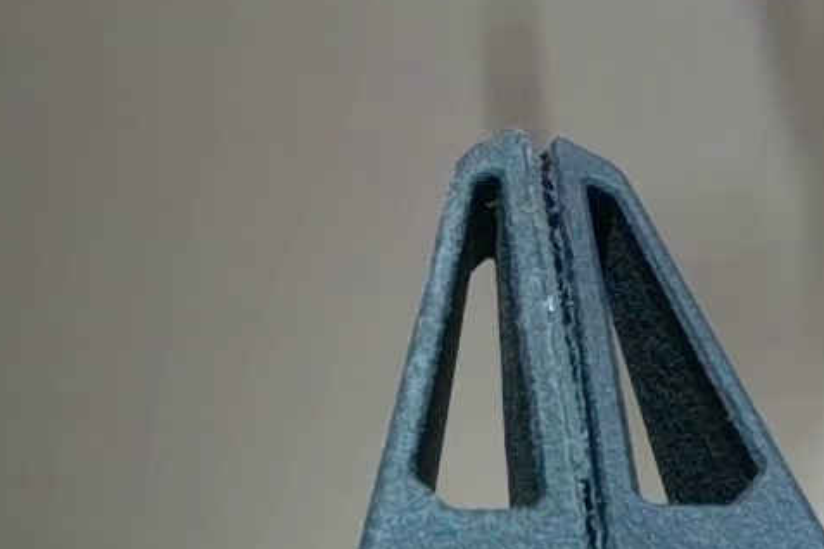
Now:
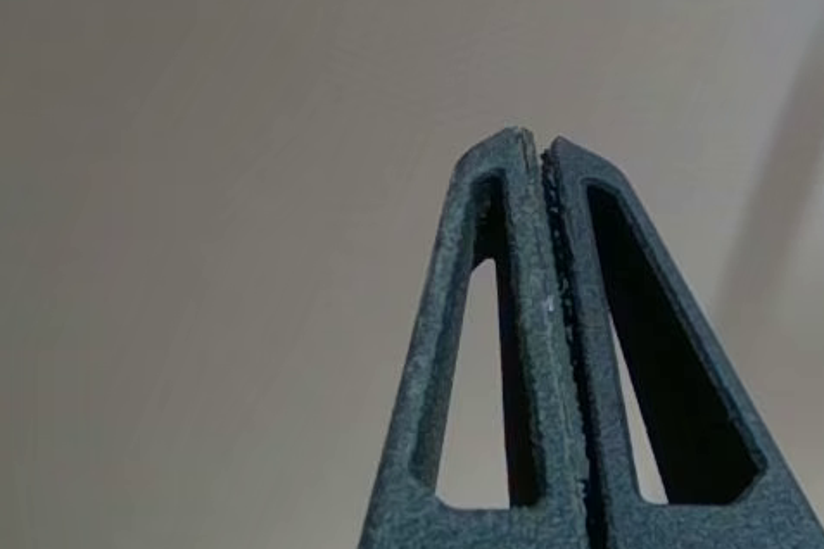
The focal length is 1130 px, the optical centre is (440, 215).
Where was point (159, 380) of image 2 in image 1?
[3, 443]
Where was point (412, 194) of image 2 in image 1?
[160, 235]
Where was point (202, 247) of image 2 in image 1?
out of view
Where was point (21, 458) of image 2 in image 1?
out of view
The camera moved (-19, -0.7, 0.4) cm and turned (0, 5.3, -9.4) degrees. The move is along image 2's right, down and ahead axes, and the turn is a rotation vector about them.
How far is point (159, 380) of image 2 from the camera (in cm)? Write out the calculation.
In image 1: (3, 443)
Lens distortion: small
Corrected for the turn = (3, 443) rotated by (0, -5.3, 9.4) degrees = (-155, 366)
Parallax in x = -155 − 159 = -314 px
Pixels from centre = -155 − 440 = -595 px
Depth = (focal length × move right − pixels from centre × move ahead) / parallax = (1130 × (-19) − (-595) × 0.4) / (-314) = (-21470 − (-238)) / (-314) = -21232 / (-314) = 67.6 cm
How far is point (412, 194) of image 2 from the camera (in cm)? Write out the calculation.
In image 1: (160, 235)
Lens distortion: small
Corrected for the turn = (160, 235) rotated by (0, -5.3, 9.4) degrees = (47, 180)
Parallax in x = 47 − 412 = -365 px
Pixels from centre = 47 − 440 = -393 px
Depth = (focal length × move right − pixels from centre × move ahead) / parallax = (1130 × (-19) − (-393) × 0.4) / (-365) = (-21470 − (-157.2)) / (-365) = -21312.8 / (-365) = 58.4 cm
